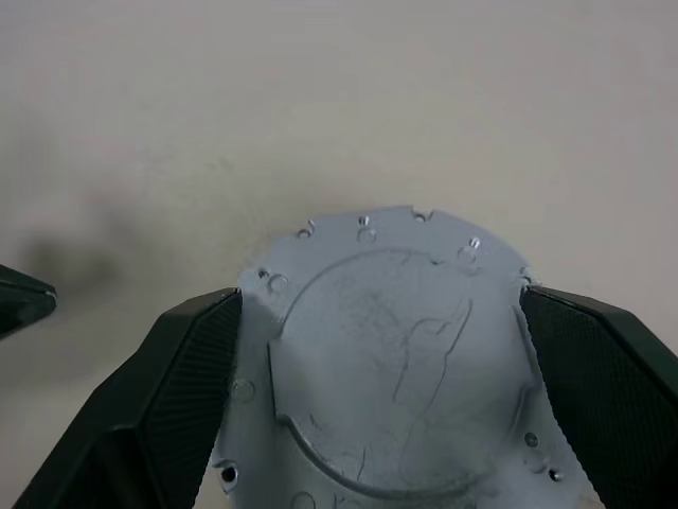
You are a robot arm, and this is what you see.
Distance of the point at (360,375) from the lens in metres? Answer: 0.090 metres.
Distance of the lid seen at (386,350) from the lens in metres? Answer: 0.092 metres.
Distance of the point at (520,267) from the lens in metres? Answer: 0.105 metres.
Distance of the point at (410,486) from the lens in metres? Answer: 0.079 metres.
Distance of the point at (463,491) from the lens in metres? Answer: 0.079 metres.
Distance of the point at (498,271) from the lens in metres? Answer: 0.103 metres.
